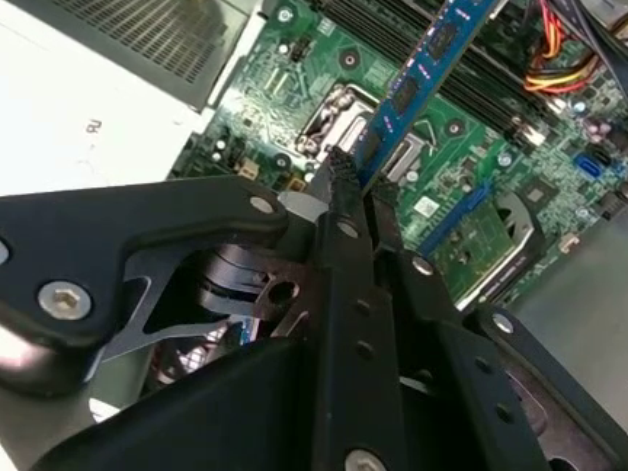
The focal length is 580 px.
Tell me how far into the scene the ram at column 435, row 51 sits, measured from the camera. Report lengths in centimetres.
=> 15.7 centimetres.
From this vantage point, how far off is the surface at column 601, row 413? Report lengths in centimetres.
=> Its depth is about 10.2 centimetres.
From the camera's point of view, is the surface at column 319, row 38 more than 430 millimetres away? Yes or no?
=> No.
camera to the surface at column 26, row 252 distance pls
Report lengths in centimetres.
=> Around 7.6 centimetres.
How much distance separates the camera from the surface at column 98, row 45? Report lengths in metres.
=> Somewhere near 0.186 metres.
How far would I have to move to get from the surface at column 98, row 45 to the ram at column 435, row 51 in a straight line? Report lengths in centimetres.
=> About 10.8 centimetres apart.
